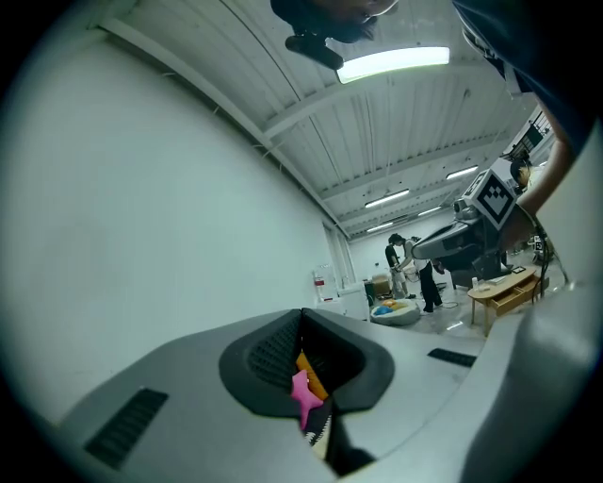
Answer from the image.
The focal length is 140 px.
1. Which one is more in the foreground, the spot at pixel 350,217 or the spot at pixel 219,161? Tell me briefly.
The nearer one is the spot at pixel 219,161.
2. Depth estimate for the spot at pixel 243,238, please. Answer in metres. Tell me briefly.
The spot at pixel 243,238 sits about 1.04 metres away.
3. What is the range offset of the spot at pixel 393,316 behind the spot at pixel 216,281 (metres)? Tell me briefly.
1.40 metres.
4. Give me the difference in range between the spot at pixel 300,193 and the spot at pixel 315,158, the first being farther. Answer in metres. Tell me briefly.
Looks like 0.39 metres.
